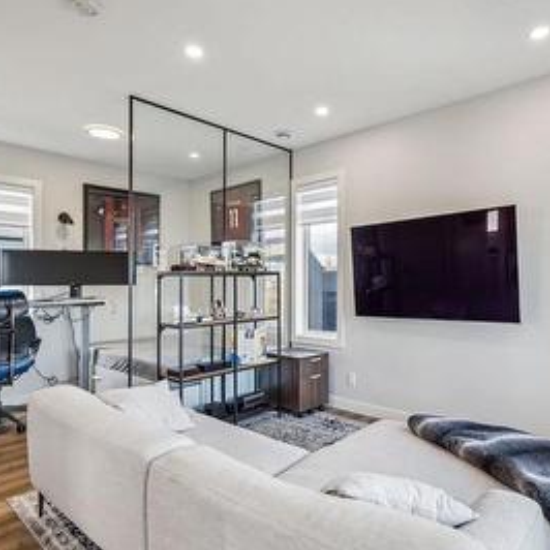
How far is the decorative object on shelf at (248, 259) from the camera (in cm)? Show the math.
Endpoints: (228, 260), (264, 260)
Actual size ≈ 31.4 cm
Apparent size = 264 - 228 = 36 px
Focal length ≈ 420 px
Distance from the camera = focal length · actual size / apparent size = 420 · 31.4 / 36 = 366.3 cm
